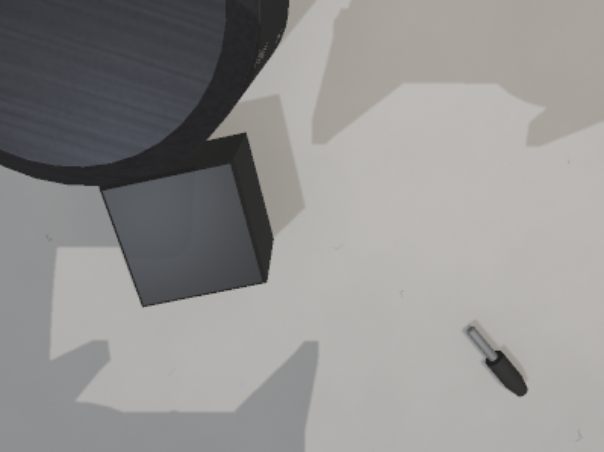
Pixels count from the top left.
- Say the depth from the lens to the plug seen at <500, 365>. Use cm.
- Depth: 24.3 cm.
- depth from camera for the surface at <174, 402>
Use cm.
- Its depth is about 26.1 cm.
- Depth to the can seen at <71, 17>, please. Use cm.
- Approximately 8.1 cm.
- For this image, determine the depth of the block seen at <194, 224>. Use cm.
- Roughly 18.8 cm from the viewpoint.
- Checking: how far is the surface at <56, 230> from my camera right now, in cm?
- Depth: 23.5 cm.
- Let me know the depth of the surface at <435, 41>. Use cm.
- The surface at <435, 41> sits about 20.9 cm away.
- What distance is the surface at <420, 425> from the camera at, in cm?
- Roughly 26.4 cm.
